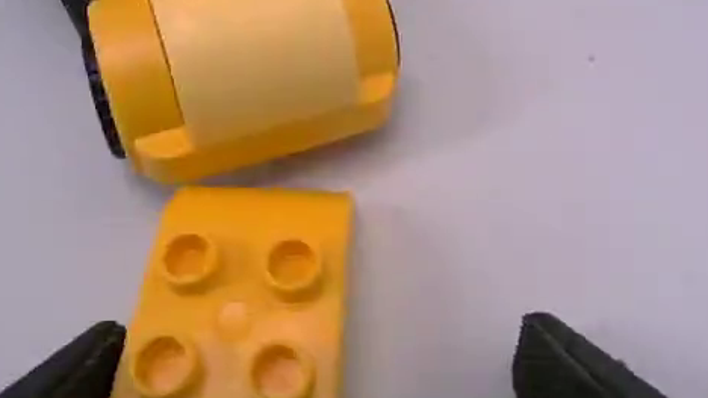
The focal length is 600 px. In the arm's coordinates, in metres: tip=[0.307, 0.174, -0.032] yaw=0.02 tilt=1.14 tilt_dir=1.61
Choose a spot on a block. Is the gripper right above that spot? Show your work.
Block: at (232, 333)
Going straight down, the gripper lands at: (325, 351)
Gap right in the picture ≈ -0.013 m
Gap up in the picture ≈ -0.001 m
Picture right, in the arm's axes = (cos(yaw), sin(yaw)) = (cos(0.02), sin(0.02)) = (1.000, 0.020)
Picture up, in the arm's axes = (-sin(yaw), cos(yaw)) = (-0.020, 1.000)
Move = gap right × picture right + gap up × picture up = -0.013 × (1.000, 0.020) + (-0.001) × (-0.020, 1.000) = (-0.013, -0.001) m
New position = tip + move = (0.307, 0.174) + (-0.013, -0.001) = (0.294, 0.173) m
Distance to move = √((-0.013)² + (-0.001)²) = 0.013 m
Lined up (within 0.02 m)? 0.013 < 0.02, so yes
